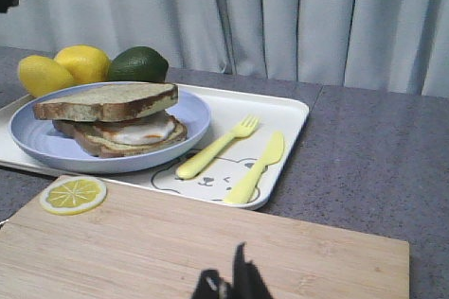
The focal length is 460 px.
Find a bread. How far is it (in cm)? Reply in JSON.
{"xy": [109, 101], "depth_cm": 48.2}
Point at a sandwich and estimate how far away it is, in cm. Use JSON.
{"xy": [114, 119], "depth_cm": 47.6}
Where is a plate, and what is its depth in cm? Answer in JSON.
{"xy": [36, 136], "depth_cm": 53.4}
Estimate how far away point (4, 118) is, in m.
0.600
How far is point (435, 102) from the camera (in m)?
0.649
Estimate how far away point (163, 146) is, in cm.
48.8
